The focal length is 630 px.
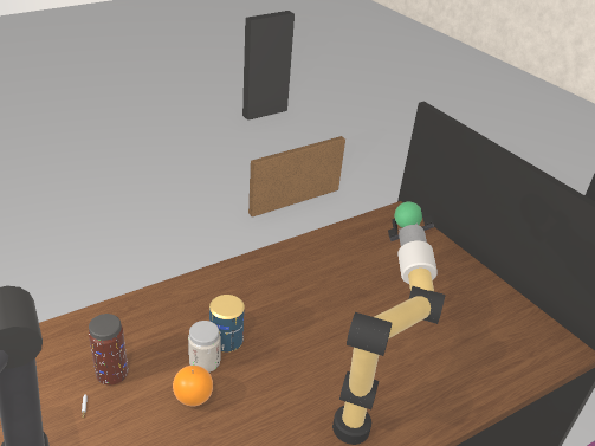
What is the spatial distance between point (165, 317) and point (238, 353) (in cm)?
20.0

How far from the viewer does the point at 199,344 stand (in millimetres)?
1273

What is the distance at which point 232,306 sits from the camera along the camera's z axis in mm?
1336

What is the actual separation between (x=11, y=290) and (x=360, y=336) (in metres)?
0.52

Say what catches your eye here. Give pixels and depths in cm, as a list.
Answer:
- can (228, 321): 131.7 cm
- jar (205, 346): 127.4 cm
- ball (408, 214): 131.1 cm

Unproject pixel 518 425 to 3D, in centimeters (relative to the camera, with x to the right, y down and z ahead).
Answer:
(59.2, 54.6, 175.3)

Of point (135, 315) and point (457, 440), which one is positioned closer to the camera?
point (457, 440)

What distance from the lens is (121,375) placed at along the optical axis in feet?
4.17

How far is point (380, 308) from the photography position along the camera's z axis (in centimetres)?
153.2

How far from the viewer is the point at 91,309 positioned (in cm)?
144.5

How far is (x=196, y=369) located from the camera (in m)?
1.24

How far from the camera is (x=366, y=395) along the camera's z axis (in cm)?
114.7

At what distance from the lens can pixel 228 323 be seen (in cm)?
132.1

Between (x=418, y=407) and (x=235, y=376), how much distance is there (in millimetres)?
378

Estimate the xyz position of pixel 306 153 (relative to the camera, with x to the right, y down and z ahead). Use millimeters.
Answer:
(39, -314, 2885)

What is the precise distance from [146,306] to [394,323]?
0.67m
